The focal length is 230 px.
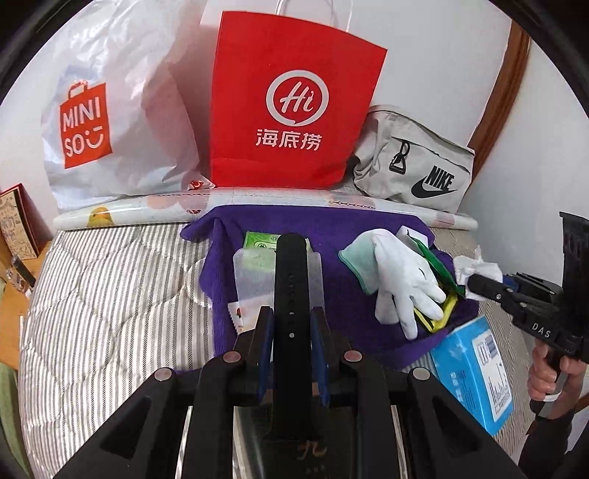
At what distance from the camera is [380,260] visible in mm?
218

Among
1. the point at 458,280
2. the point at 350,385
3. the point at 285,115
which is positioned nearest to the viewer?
the point at 350,385

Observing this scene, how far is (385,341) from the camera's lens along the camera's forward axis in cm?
22.5

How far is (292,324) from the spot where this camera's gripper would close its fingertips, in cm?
1.0

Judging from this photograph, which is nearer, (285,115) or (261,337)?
(261,337)

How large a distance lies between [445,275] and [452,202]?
0.903ft

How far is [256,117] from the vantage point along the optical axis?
260 millimetres

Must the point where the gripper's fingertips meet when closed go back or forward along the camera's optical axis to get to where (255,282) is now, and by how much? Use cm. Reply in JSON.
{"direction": "forward", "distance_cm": 8.4}

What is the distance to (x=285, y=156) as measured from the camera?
1.044 feet

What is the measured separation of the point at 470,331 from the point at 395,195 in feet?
0.89

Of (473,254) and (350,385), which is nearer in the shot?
(350,385)

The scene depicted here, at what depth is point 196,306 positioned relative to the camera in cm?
21.6

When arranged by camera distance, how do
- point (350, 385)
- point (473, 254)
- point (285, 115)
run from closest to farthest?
point (350, 385) → point (285, 115) → point (473, 254)

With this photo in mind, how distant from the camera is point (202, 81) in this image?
227 mm

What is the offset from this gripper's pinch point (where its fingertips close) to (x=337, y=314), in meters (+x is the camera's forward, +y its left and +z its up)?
(0.108, -0.051, -0.029)

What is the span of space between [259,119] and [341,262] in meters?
0.22

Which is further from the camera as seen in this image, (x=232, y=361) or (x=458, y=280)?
(x=458, y=280)

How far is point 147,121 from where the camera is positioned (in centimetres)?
17.7

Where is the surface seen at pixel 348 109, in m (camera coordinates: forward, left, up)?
(0.272, -0.083, 0.213)

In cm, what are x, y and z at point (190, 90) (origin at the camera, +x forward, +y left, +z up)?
(23.0, 14.1, 23.1)

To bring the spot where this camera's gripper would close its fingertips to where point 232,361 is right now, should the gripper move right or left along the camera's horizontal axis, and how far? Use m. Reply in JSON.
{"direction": "left", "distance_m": 0.021}

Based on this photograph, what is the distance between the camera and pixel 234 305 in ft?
0.67

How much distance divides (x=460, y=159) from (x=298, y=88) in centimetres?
39.9

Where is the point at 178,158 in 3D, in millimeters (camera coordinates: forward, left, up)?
(255, 150, 131)

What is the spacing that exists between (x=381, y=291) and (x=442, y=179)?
325 millimetres

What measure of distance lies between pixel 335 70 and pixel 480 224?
643mm

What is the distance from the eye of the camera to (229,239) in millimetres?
249
